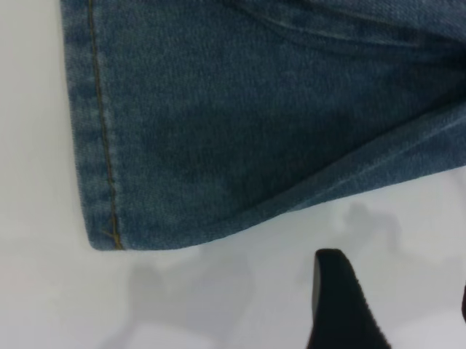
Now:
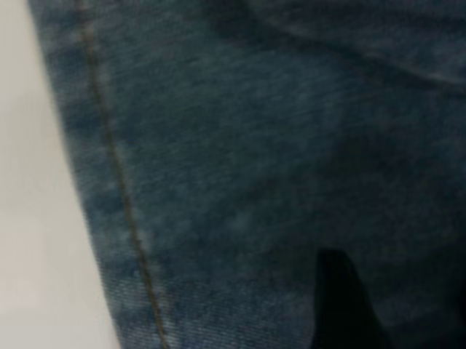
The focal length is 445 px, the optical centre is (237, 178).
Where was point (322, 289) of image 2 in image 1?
on the gripper
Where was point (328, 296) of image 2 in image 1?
on the gripper
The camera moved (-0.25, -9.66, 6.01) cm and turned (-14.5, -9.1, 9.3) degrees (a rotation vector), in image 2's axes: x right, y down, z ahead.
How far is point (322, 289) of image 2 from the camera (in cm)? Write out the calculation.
In image 1: it moves with the camera, so can't triangulate
Depth by eye ≈ 10.4 cm
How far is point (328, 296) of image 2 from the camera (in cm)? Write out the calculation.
In image 1: it moves with the camera, so can't triangulate
Depth by eye ≈ 9.9 cm
